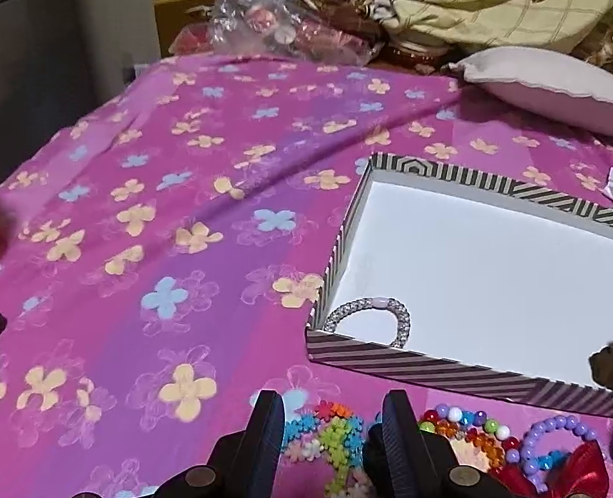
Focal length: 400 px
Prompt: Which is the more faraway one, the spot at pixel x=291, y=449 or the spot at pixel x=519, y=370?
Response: spot at pixel x=519, y=370

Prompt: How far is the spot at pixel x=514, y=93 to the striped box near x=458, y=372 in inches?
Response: 18.9

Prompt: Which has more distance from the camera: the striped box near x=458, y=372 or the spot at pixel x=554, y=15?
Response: spot at pixel x=554, y=15

